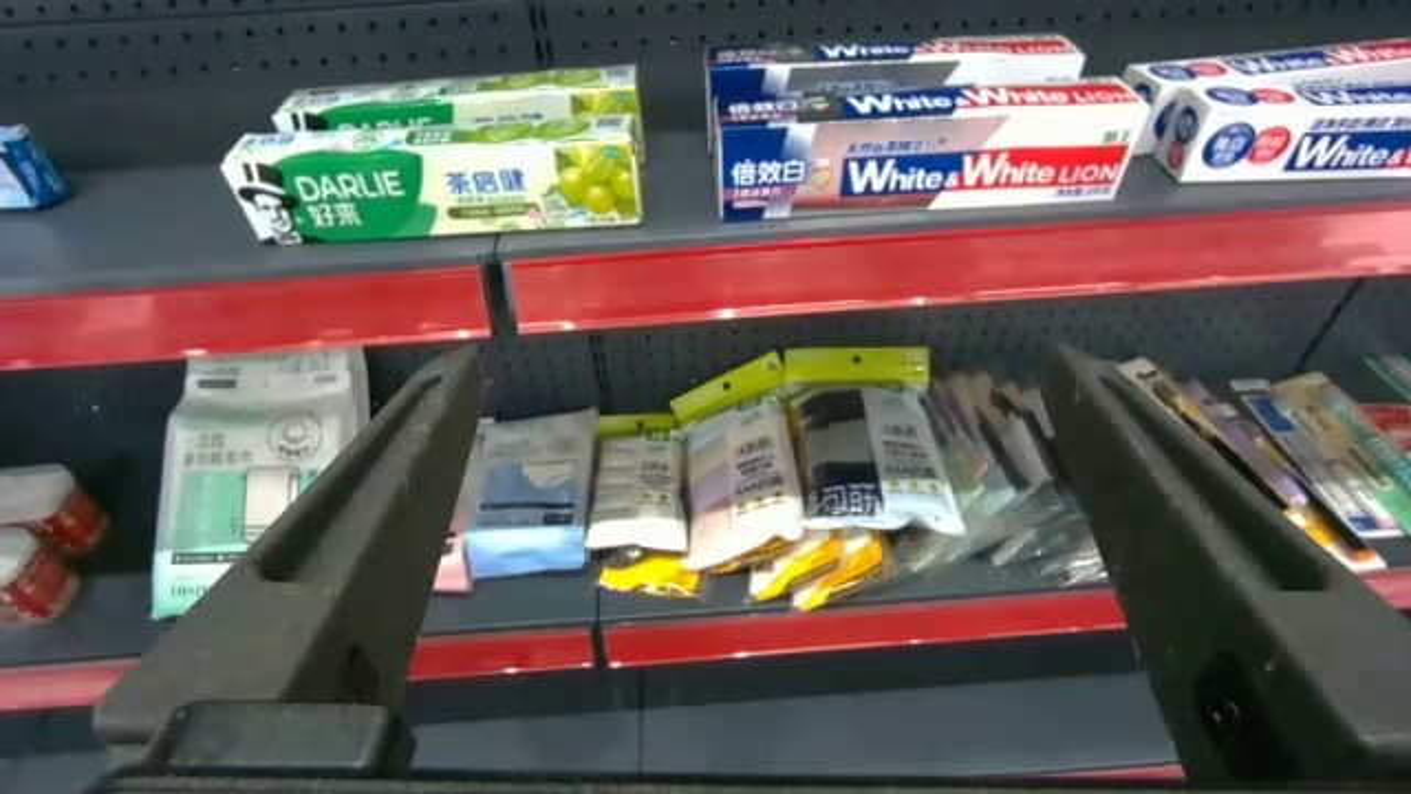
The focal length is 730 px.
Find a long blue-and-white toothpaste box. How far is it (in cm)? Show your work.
Position in the image: (1326, 131)
Edge pixels: (1282, 87), (1284, 179)
Span in the image = √((1284 - 1282)² + (179 - 87)²) = 92 px
Physical span ≈ 5.2 cm
Depth = focal length · physical span / span in the image = 730 · 5.2 / 92 = 41.3 cm
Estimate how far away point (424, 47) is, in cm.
58.3
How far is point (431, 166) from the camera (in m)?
0.378
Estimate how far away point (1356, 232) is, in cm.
41.3
